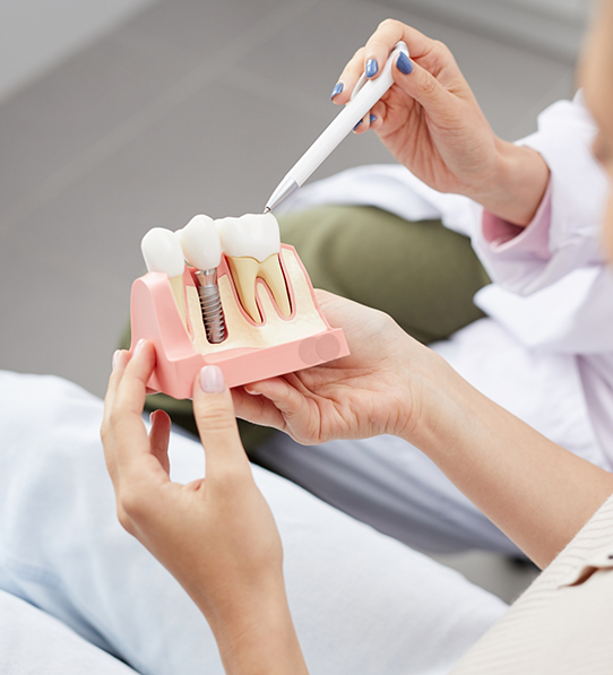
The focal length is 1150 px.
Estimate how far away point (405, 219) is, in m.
0.92
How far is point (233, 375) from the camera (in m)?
0.59
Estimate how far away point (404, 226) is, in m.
0.91
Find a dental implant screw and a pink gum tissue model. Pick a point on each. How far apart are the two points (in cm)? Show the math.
Dental implant screw: at (212, 305), depth ≈ 61.8 cm
Pink gum tissue model: at (229, 304), depth ≈ 63.9 cm
Difference across the image ≈ 0.8 cm
Depth difference = 63.9 - 61.8 = 2.1 cm
Straight-line distance = sqrt(difference across the image^2 + depth difference^2) = sqrt(0.8^2 + 2.1^2) = 2.2 cm
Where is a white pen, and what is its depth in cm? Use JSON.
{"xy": [336, 130], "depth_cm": 65.7}
